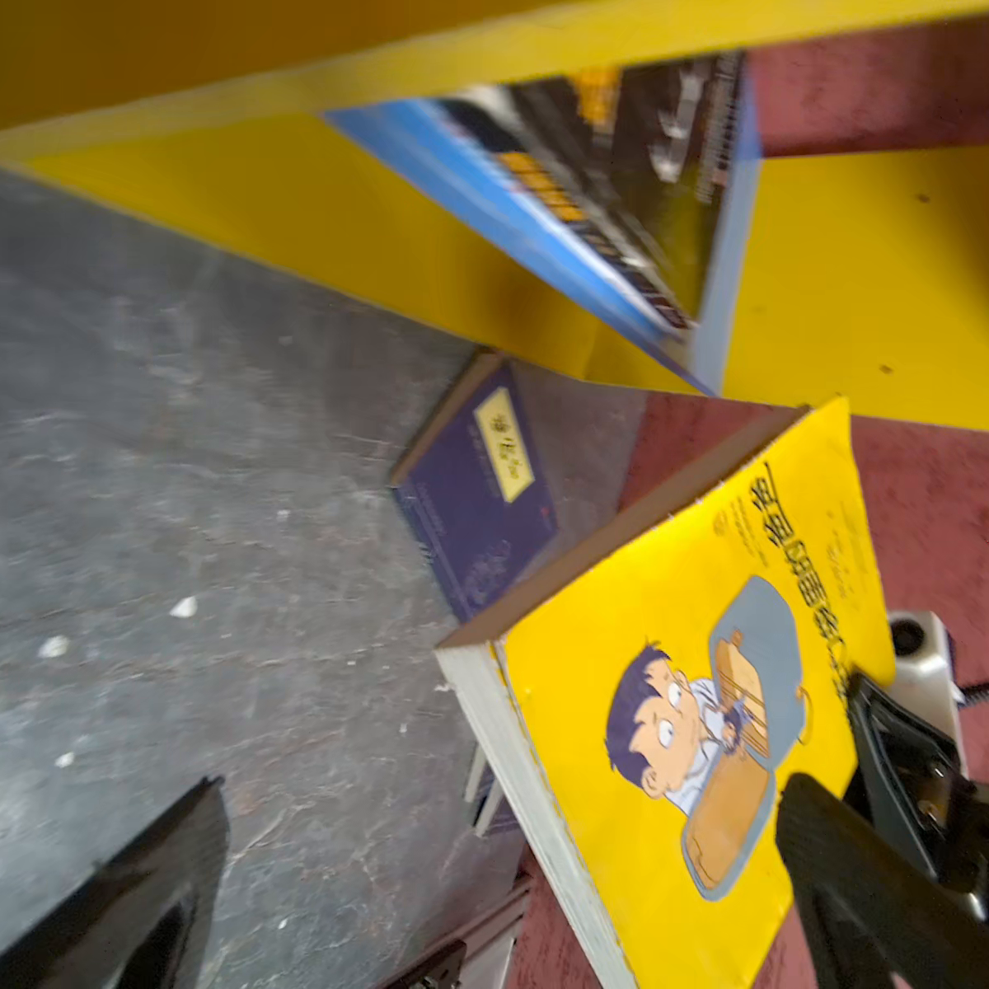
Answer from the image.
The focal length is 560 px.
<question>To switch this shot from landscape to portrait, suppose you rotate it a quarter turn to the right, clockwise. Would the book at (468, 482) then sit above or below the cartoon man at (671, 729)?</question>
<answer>Above.</answer>
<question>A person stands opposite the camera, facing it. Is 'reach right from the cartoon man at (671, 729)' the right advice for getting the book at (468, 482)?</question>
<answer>Yes.</answer>
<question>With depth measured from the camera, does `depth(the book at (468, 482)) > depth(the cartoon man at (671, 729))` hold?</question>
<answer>Yes.</answer>
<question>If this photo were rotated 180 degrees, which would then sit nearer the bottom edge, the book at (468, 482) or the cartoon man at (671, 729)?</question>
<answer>The book.</answer>
